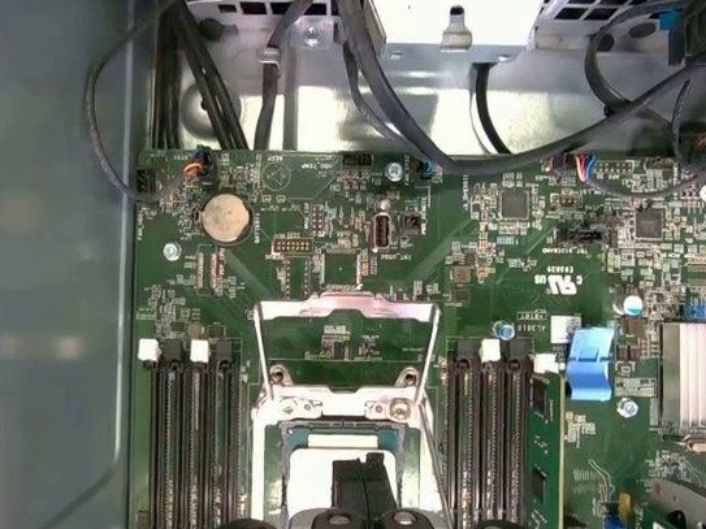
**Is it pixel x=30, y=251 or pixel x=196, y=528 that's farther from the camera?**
pixel x=196, y=528

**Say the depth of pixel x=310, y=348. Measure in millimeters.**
218

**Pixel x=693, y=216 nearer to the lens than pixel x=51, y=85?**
nope

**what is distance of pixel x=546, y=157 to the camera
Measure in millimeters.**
225

